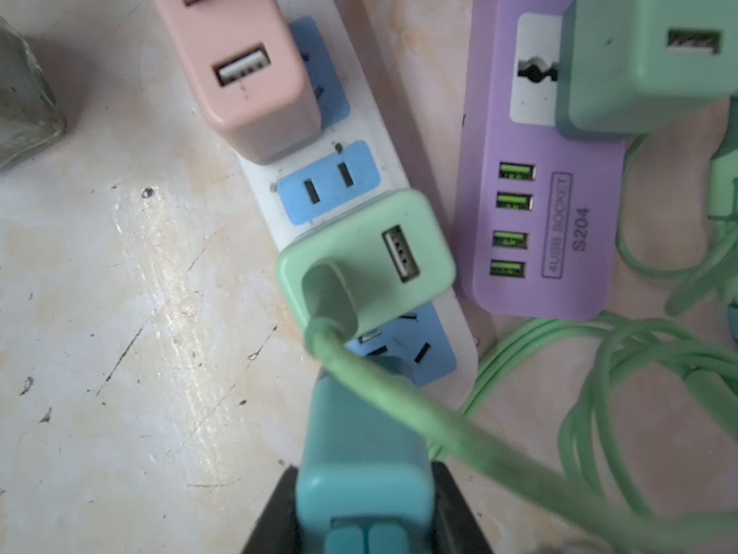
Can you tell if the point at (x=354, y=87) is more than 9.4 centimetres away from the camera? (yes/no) Yes
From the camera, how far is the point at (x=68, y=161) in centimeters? 16.1 centimetres
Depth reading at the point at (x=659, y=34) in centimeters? 9.1 centimetres
